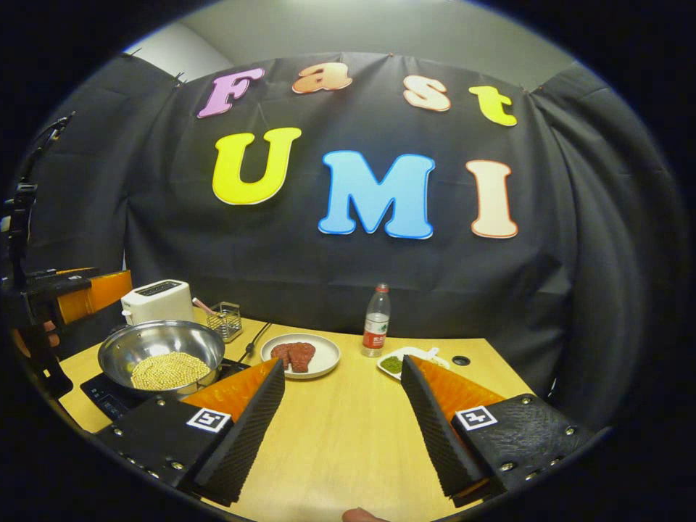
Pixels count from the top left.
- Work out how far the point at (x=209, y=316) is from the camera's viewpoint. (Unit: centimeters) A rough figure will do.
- Maybe 55 centimeters.
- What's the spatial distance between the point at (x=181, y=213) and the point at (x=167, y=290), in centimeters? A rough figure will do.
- It comes to 42 centimeters.
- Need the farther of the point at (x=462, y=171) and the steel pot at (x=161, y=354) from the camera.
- The point at (x=462, y=171) lies farther out.
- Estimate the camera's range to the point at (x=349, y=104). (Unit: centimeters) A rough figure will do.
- 67 centimeters, roughly.
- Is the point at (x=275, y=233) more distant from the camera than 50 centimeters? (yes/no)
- yes
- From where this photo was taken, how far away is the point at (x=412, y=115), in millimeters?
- It's about 651 millimeters away.
